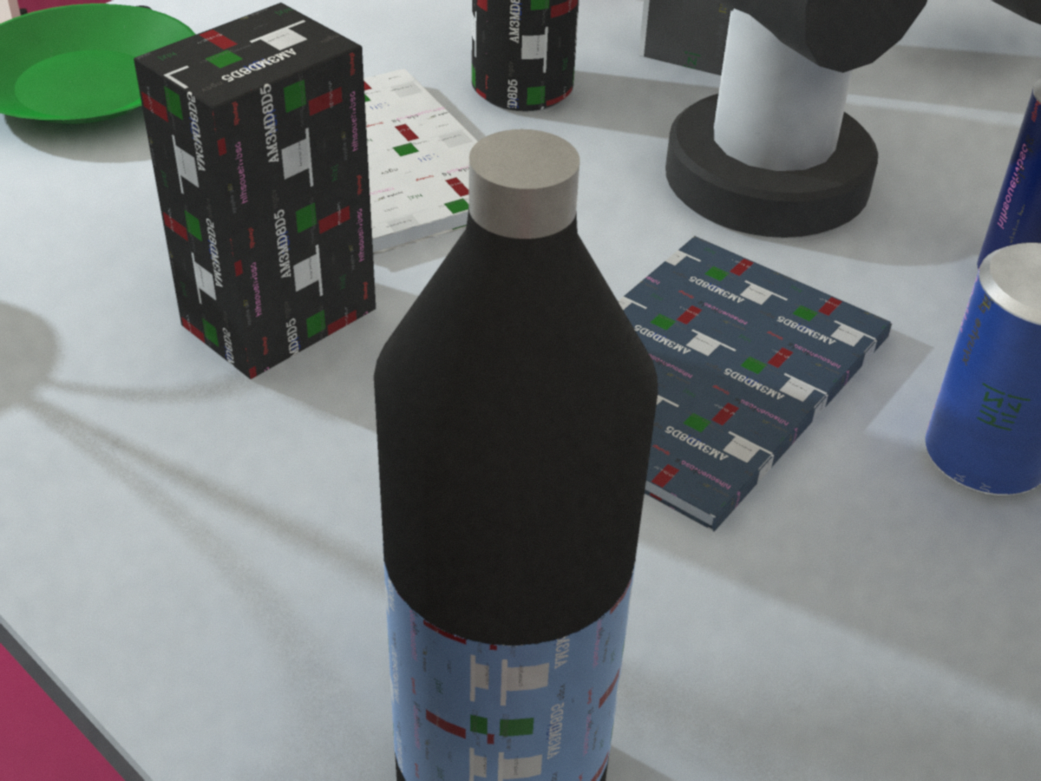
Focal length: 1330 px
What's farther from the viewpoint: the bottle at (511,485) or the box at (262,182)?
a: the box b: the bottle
a
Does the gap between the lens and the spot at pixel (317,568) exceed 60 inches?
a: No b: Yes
a
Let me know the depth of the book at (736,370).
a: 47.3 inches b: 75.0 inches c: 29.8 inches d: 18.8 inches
c
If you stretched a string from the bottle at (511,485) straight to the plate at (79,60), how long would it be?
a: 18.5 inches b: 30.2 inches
b
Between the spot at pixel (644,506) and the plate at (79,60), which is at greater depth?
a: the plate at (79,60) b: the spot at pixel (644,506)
a
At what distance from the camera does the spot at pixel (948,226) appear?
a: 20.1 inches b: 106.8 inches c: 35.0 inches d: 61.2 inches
c
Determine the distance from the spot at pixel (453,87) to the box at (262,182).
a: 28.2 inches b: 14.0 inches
b
